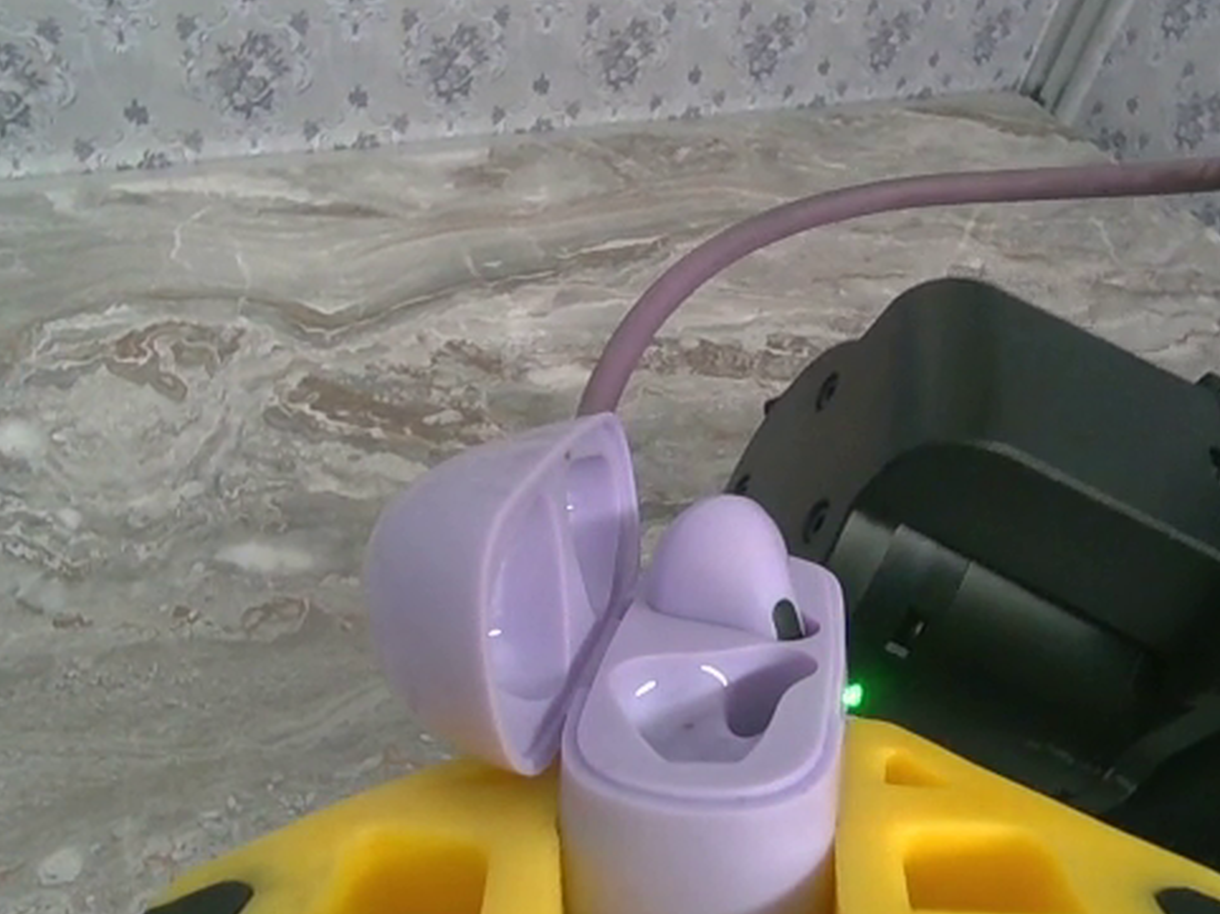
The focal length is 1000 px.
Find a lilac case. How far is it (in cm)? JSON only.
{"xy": [682, 687], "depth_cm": 8.0}
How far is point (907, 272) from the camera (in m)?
0.588
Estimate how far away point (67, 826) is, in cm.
28.2
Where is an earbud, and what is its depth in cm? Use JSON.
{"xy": [720, 568], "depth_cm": 8.8}
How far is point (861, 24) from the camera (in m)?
0.736
